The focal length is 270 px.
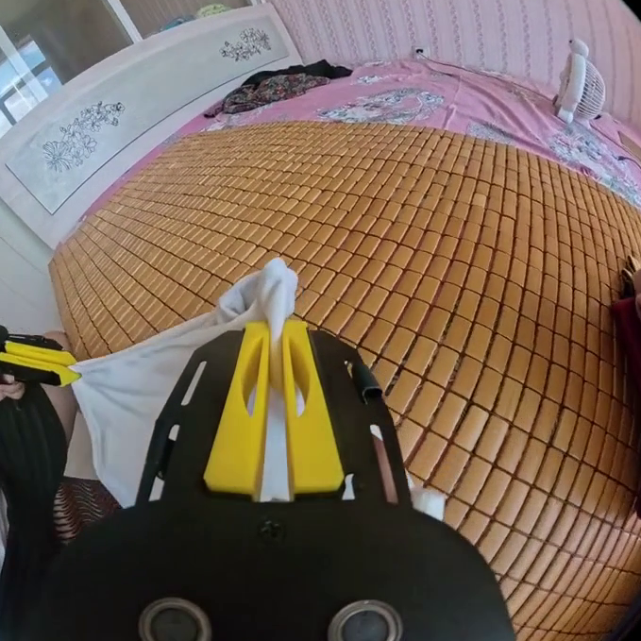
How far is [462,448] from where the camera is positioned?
0.610 feet

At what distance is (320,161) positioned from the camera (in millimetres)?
449

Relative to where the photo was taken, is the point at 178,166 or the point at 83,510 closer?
the point at 83,510

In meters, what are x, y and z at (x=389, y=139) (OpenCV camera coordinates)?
(0.149, -0.354, 0.455)

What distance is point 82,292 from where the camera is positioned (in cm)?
41.9

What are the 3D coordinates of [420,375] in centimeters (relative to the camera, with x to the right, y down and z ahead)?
(8.8, 4.6, 22.2)

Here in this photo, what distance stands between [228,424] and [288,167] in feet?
1.680

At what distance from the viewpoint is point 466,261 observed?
0.911 feet

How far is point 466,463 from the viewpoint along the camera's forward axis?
17.9 centimetres

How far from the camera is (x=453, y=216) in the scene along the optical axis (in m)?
0.317

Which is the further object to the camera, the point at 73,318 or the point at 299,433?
the point at 73,318

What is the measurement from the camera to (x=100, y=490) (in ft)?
0.999

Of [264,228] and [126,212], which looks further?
[126,212]

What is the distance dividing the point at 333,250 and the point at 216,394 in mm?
277

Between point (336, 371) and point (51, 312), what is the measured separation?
1357mm

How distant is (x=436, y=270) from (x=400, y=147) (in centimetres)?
29.7

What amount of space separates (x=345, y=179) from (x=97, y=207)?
91.8 cm

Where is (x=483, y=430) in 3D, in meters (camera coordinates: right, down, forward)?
(0.137, 0.087, 0.189)

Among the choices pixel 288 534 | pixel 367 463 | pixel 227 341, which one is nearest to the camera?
pixel 288 534

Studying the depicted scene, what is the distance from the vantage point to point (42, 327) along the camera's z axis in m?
0.751

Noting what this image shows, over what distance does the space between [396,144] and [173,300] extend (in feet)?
1.567

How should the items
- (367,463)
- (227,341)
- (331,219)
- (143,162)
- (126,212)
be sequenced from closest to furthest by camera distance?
(367,463)
(227,341)
(331,219)
(126,212)
(143,162)

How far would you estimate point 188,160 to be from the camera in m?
0.648
